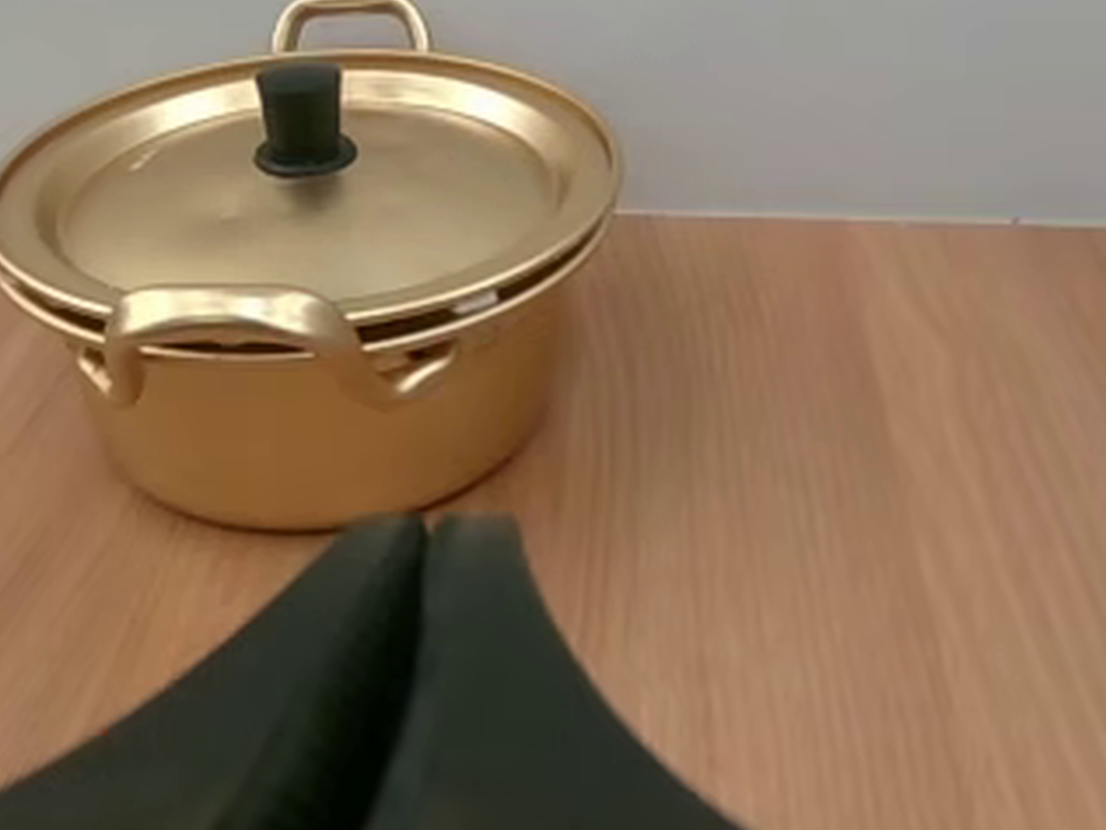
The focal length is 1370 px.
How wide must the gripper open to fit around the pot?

0.156 m wide.

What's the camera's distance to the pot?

I'd estimate 0.322 m.

